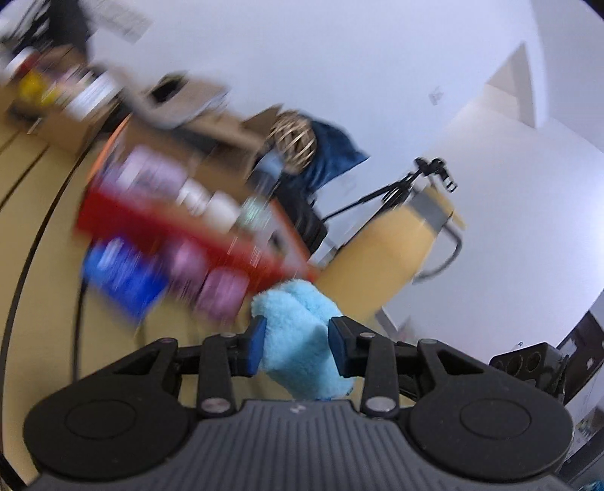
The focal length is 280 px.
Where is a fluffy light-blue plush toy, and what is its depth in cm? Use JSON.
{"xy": [298, 332], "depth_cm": 14.2}
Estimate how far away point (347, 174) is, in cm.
130.2
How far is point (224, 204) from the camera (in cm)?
47.2
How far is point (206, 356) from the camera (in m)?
0.084
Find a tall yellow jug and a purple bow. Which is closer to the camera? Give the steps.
Tall yellow jug: pixel (389, 249), depth ≈ 47.7 cm
Purple bow: pixel (211, 276), depth ≈ 30.0 cm
Depths: 30.0 < 47.7
Closer to the camera: purple bow
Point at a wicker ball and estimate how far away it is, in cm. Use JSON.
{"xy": [292, 140], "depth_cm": 90.6}
